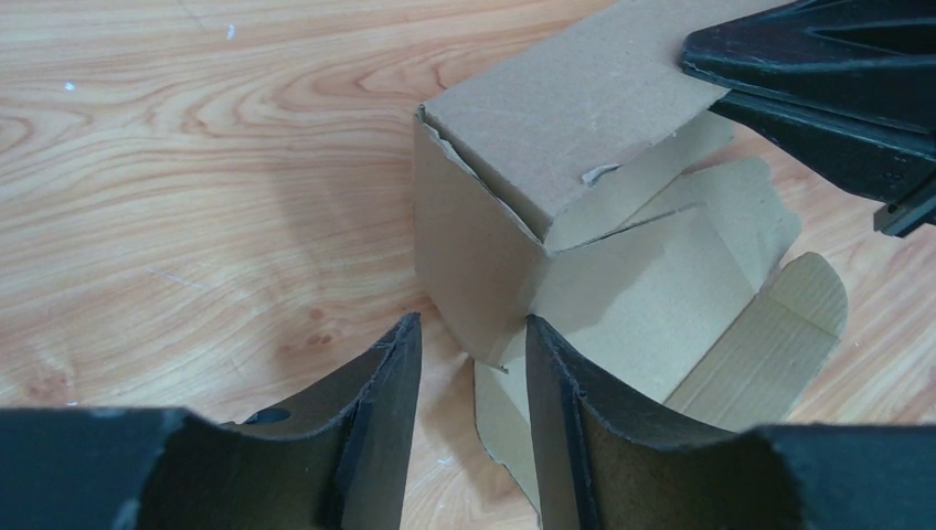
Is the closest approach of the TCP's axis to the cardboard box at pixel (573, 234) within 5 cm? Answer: nope
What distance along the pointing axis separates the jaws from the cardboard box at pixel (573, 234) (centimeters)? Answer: 9.1 cm
